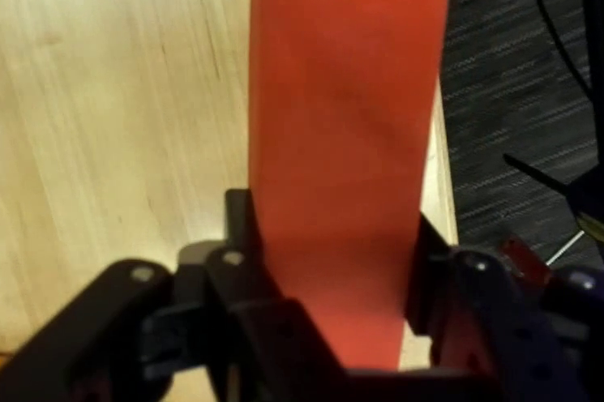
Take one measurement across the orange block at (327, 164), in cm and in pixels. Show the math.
Physical size ≈ 3.9 cm
Endpoints: (249, 161), (424, 168)
Size in pixels = √((424 - 249)² + (168 - 161)²) = 175 px
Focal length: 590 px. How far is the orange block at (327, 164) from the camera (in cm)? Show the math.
Distance = focal length × physical size / size in pixels = 590 × 3.9 / 175 = 13.1 cm
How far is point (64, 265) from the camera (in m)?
0.284
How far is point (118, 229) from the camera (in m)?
0.279
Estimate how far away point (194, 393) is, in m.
0.303
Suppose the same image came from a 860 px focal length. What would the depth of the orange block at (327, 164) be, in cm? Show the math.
Distance = focal length × physical size / size in pixels = 860 × 3.9 / 175 = 19.2 cm
